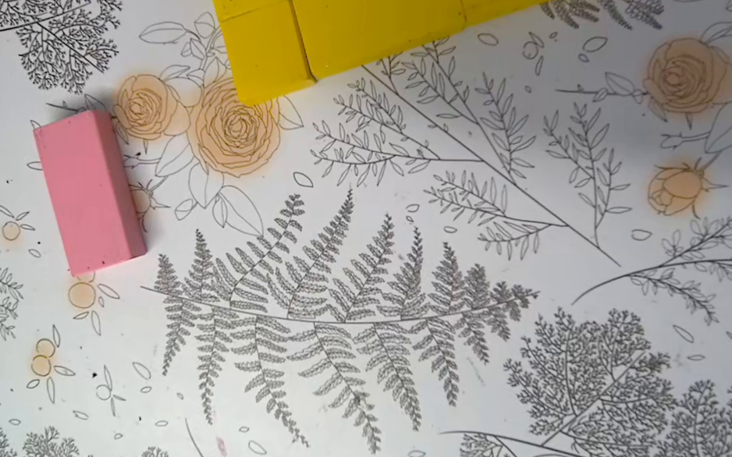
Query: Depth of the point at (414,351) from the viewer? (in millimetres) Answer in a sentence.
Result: Its depth is about 224 millimetres.
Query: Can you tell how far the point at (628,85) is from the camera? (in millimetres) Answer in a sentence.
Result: The depth is 214 millimetres.
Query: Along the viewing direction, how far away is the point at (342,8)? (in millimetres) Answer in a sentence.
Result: Its depth is about 199 millimetres.
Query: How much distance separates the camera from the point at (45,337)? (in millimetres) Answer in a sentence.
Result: That's 228 millimetres.
